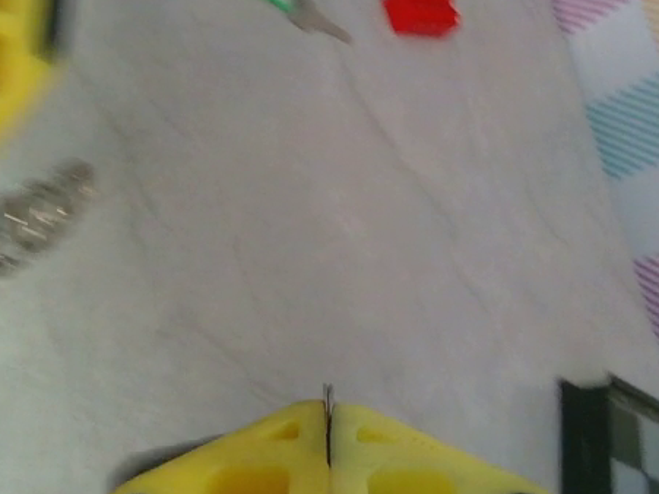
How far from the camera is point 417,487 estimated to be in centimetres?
7.4

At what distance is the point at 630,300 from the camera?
0.553 meters

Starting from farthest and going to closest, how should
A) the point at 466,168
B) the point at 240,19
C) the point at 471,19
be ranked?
1. the point at 471,19
2. the point at 466,168
3. the point at 240,19

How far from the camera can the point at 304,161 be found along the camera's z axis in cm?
35.0

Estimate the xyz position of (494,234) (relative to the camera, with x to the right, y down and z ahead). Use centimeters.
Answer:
(12.8, -1.0, 44.9)

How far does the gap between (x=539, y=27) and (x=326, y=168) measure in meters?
0.376

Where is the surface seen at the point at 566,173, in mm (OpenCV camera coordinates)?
(225, -71, 546)

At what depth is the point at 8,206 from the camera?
0.241 m

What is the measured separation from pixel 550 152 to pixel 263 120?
31.7 centimetres

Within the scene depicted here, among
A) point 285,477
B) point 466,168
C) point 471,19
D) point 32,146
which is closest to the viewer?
point 285,477

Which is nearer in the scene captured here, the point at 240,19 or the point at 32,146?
the point at 32,146

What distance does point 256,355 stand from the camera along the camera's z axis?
29.6 centimetres

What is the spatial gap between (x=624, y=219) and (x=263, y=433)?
2.007 feet

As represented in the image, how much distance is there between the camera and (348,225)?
0.358 metres

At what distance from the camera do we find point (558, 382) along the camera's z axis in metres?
0.448

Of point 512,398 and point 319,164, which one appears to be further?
point 512,398

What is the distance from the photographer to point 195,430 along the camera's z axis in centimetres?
26.7

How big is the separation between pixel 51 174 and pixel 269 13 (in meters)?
0.183

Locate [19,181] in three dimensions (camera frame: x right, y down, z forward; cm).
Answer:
(-13.6, -2.9, 24.7)

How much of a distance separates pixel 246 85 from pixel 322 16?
9.6 cm

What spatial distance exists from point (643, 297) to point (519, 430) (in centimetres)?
25.8

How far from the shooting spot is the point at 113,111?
282 mm

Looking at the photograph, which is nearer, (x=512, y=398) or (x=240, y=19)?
(x=240, y=19)
